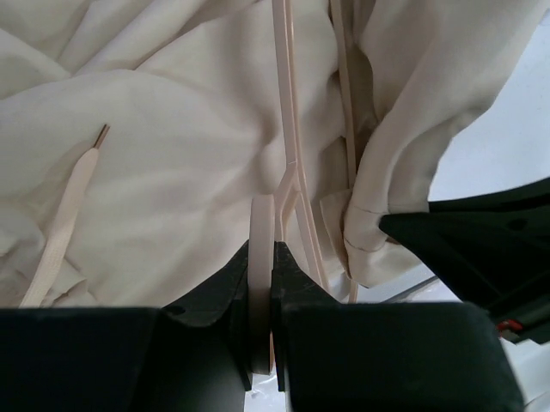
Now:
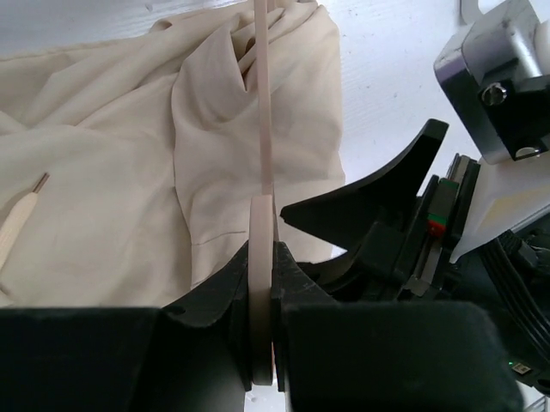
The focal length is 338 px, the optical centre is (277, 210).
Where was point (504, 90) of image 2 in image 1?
moved
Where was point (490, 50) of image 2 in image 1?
moved
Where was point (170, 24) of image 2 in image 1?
out of view
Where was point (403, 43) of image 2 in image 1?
hidden
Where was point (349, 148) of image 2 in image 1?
hidden
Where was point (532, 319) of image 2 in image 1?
moved
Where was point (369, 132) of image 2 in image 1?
hidden
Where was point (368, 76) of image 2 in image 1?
hidden
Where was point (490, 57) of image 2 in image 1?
moved
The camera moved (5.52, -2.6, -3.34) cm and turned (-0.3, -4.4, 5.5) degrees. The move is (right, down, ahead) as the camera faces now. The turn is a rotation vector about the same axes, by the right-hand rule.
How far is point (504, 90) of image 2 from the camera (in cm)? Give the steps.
In image 1: it moved, so can't triangulate
Depth ≈ 9.9 cm
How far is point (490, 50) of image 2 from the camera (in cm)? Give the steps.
In image 1: it moved, so can't triangulate
Depth ≈ 9.6 cm
